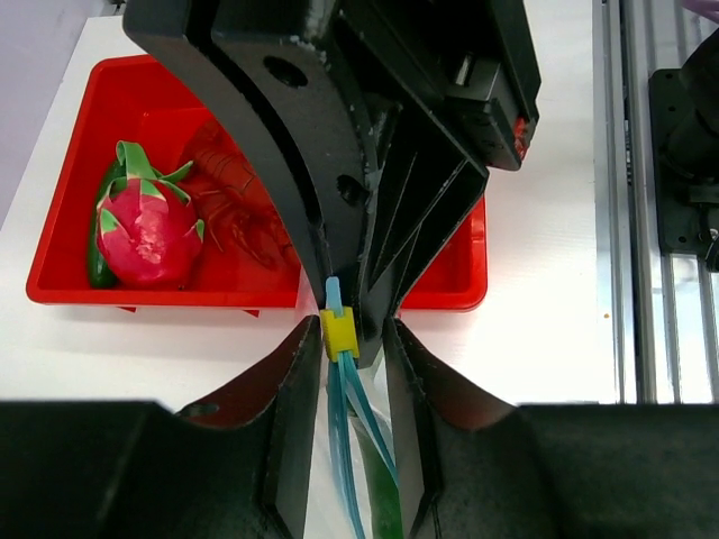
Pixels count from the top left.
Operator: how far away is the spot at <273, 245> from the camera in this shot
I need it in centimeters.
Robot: Roughly 45.9 cm.
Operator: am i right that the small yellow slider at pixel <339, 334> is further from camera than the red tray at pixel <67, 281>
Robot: no
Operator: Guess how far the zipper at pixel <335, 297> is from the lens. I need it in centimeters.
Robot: It's roughly 12.8 cm from the lens.
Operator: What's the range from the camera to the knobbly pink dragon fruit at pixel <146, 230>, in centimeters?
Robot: Approximately 40.4 cm.
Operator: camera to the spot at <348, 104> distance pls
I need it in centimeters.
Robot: Its depth is about 7.6 cm.
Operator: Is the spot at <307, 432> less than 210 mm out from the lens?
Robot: yes
